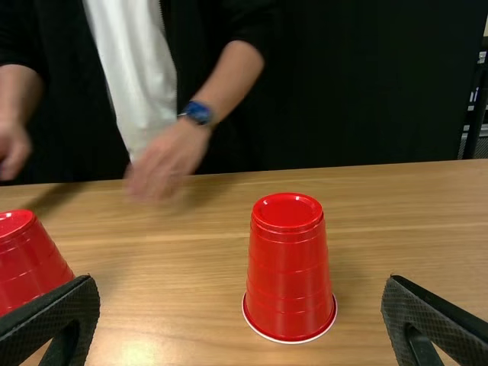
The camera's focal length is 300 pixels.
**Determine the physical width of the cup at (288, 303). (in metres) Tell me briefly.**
Width-wise, the cup at (288, 303) comes in at 0.073 metres.

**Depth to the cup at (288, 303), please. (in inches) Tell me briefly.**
In camera coordinates, the cup at (288, 303) has a depth of 10.2 inches.

